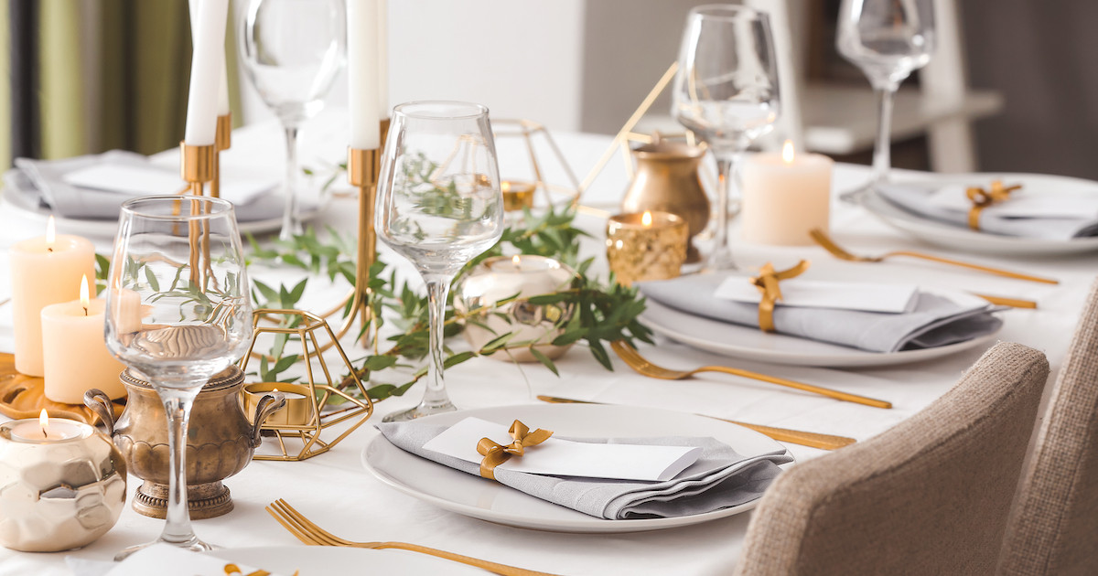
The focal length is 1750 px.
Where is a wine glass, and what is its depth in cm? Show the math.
Position in the image: (177, 317)
Endpoints: (177, 196), (177, 544)
Size in pixels = 544 - 196 = 348 px
Physical size ≈ 19.4 cm
Distance = focal length · physical size / size in pixels = 1750 · 19.4 / 348 = 97.6 cm
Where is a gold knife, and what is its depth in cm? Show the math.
Position in the image: (758, 428)
Endpoints: (538, 395), (852, 443)
Size in pixels = √((852 - 538)² + (443 - 395)²) = 318 px
Physical size ≈ 22.0 cm
Distance = focal length · physical size / size in pixels = 1750 · 22.0 / 318 = 121.1 cm
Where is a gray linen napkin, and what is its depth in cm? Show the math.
Position in the image: (625, 497)
Endpoints: (378, 428), (763, 487)
Size in pixels = √((763 - 378)² + (487 - 428)²) = 389 px
Physical size ≈ 23.8 cm
Distance = focal length · physical size / size in pixels = 1750 · 23.8 / 389 = 107.1 cm
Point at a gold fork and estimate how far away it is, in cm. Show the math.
Position in the image: (734, 371)
Endpoints: (610, 346), (889, 404)
Size in pixels = √((889 - 610)² + (404 - 346)²) = 285 px
Physical size ≈ 22.5 cm
Distance = focal length · physical size / size in pixels = 1750 · 22.5 / 285 = 138.2 cm
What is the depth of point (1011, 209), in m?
1.77
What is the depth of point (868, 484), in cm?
88.7
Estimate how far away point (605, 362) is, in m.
1.37
